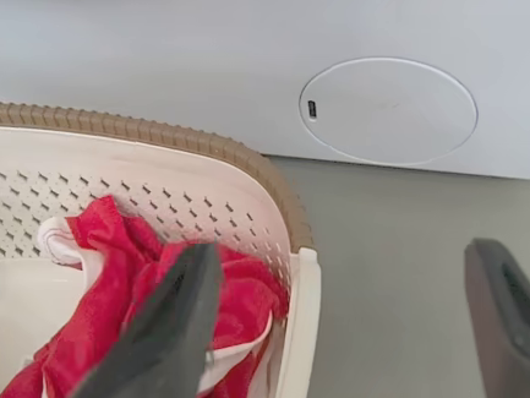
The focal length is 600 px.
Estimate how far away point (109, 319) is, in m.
0.31
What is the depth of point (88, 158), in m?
0.33
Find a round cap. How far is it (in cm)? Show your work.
Position in the image: (387, 110)
Opposite edges: (299, 112), (476, 112)
Apparent span = 476 - 299 = 177 px
True span: about 10.4 cm
Distance from the camera = focal length * true span / apparent span = 600 * 10.4 / 177 = 35.3 cm
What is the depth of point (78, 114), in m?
0.32
